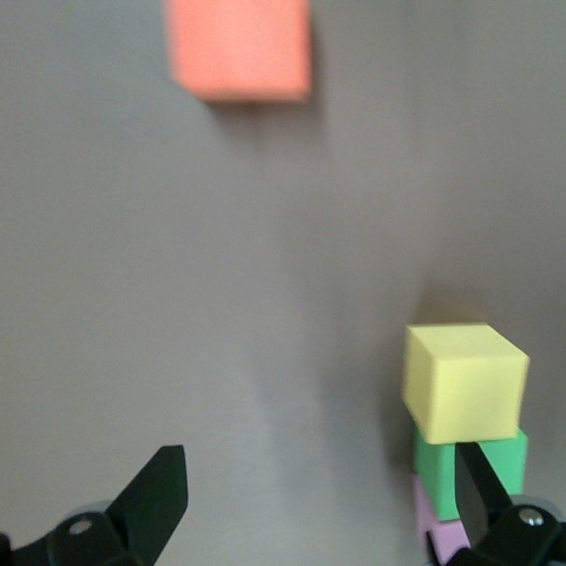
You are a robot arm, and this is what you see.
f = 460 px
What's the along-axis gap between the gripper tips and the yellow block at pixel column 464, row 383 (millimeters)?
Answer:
98 mm.
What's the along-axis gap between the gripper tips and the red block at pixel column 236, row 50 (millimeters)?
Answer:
80 mm.
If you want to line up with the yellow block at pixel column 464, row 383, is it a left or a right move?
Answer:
Right.
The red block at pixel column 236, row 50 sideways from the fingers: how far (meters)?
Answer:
Left: 0.04 m.
